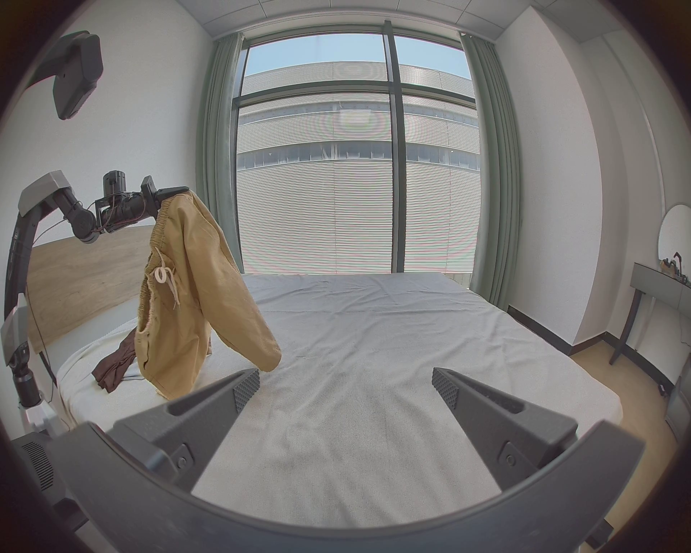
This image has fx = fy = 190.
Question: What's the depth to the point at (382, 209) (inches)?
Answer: 59.2 inches

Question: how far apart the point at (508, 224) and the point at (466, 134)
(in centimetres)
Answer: 87.4 centimetres

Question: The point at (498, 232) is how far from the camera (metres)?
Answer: 1.270 metres

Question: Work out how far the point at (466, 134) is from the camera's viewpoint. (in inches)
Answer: 47.8 inches

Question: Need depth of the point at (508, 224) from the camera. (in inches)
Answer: 48.2 inches

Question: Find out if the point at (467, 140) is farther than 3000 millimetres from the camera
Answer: nope

